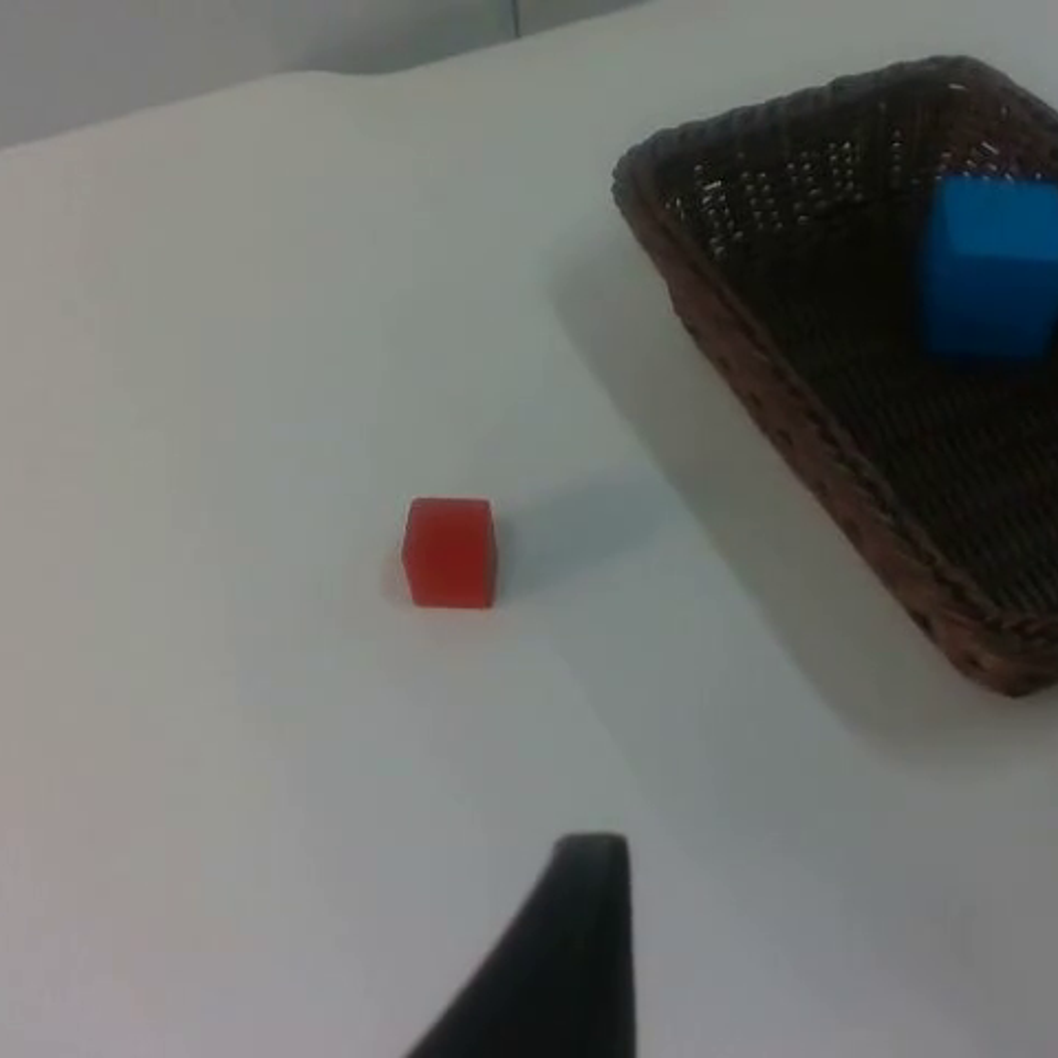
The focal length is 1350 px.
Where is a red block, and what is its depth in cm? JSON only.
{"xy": [450, 549], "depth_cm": 47.1}
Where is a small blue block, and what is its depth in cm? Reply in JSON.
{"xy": [999, 258], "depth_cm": 51.9}
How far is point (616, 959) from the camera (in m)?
0.137
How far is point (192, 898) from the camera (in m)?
0.422
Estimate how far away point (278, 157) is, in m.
0.671
